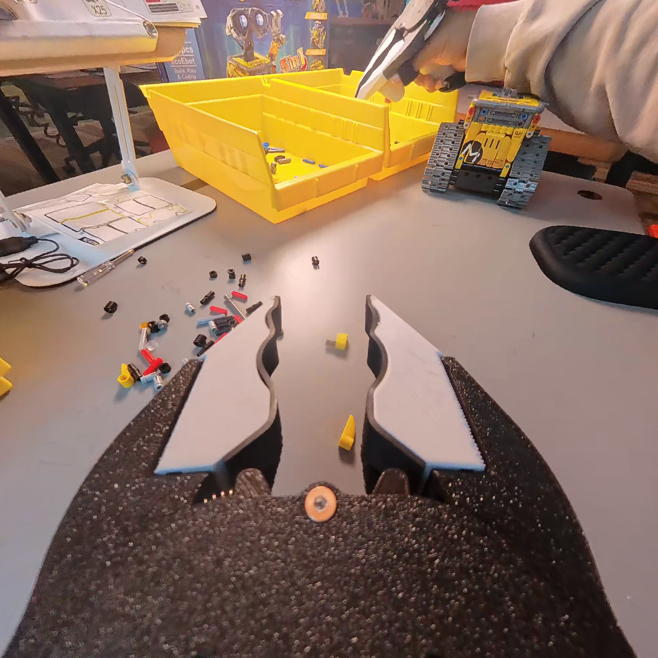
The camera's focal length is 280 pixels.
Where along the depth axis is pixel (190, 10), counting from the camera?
~29.4 centimeters
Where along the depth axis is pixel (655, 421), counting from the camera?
~19.7 centimeters
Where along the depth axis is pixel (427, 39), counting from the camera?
~38.6 centimeters
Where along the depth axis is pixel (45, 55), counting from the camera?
~21.6 centimeters
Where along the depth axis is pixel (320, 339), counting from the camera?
~23.5 centimeters
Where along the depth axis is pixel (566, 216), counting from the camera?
~40.6 centimeters
